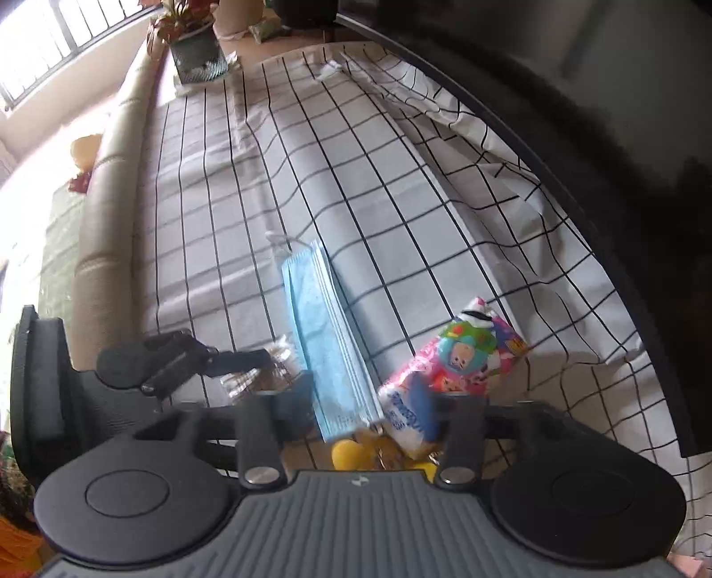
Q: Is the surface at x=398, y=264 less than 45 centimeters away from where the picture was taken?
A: yes
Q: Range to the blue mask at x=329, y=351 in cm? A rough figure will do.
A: About 25 centimeters.
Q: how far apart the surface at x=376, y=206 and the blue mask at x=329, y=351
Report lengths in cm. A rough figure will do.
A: Best guess: 14 centimeters.
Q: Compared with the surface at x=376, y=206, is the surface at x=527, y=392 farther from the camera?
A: no
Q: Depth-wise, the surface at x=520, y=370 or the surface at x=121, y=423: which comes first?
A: The closer one is the surface at x=121, y=423.
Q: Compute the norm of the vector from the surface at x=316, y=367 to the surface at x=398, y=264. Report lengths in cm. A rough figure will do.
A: Around 11 centimeters.
